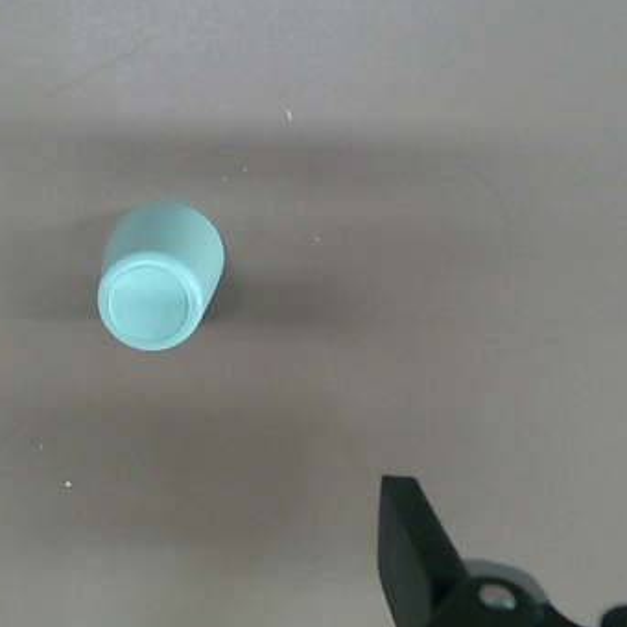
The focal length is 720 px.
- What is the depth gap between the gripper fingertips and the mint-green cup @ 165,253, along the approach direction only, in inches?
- 8.6 inches
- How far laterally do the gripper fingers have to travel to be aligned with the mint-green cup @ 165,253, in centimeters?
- 1.8 centimeters left
